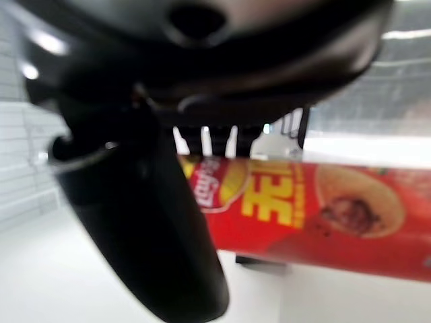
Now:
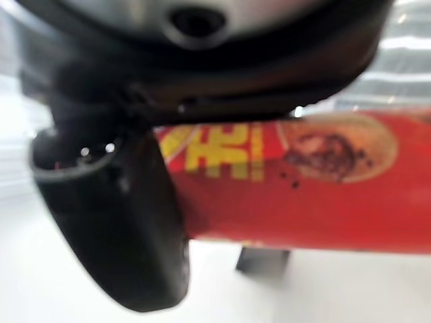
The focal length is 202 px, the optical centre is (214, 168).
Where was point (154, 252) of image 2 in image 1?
on the gripper
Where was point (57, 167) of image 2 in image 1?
on the gripper
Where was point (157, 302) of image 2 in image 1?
on the gripper
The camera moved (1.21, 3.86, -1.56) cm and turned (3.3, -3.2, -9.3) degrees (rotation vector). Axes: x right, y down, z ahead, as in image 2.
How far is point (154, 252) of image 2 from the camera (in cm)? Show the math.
Match in image 1: it moves with the camera, so can't triangulate
Depth by eye: about 6.5 cm
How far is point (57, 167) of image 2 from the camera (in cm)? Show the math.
Match in image 1: it moves with the camera, so can't triangulate
Depth by eye: about 5.1 cm
